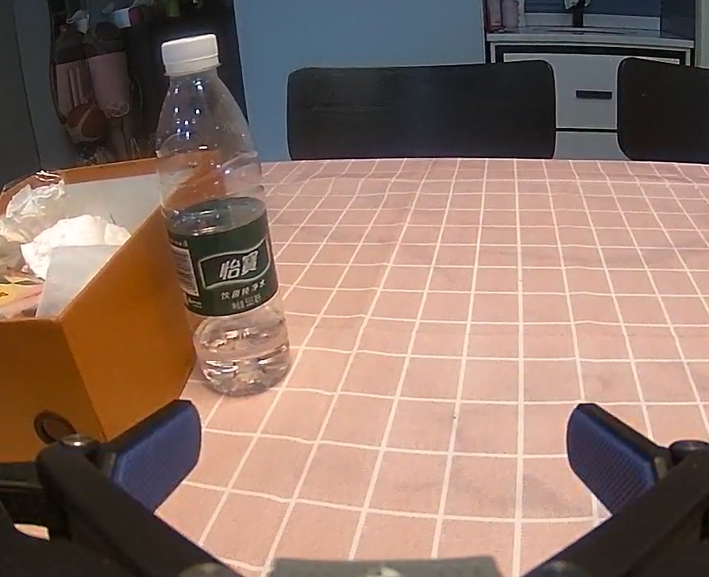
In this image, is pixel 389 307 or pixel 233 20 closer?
pixel 389 307

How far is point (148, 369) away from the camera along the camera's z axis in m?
0.339

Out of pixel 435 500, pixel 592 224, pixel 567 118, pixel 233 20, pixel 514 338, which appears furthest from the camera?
pixel 233 20

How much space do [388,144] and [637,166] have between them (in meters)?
0.366

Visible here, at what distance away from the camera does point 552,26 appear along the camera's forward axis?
2.227m

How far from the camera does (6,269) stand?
410 mm

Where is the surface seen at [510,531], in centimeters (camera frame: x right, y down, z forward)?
(7.5, 12.0, 26.9)

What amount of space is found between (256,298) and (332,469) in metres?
0.111

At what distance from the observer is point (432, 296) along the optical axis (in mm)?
482

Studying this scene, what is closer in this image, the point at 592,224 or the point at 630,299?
the point at 630,299

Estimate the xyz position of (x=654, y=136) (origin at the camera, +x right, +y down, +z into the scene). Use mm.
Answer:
(452, -228, 795)

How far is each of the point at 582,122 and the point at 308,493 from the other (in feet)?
6.554

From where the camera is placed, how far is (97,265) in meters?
0.380

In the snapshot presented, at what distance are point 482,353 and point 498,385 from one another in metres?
0.037

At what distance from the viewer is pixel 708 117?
75.2 centimetres

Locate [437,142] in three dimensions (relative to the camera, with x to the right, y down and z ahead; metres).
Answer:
(0.121, -0.215, 0.854)

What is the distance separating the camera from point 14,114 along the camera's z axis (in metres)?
2.380

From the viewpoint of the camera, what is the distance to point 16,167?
7.941ft

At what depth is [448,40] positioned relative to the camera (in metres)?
1.922

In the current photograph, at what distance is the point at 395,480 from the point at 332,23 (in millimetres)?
1984

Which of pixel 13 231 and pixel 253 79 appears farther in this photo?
pixel 253 79

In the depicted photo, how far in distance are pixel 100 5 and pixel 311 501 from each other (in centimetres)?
342.4

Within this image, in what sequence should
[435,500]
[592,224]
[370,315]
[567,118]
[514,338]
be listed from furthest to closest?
[567,118], [592,224], [370,315], [514,338], [435,500]
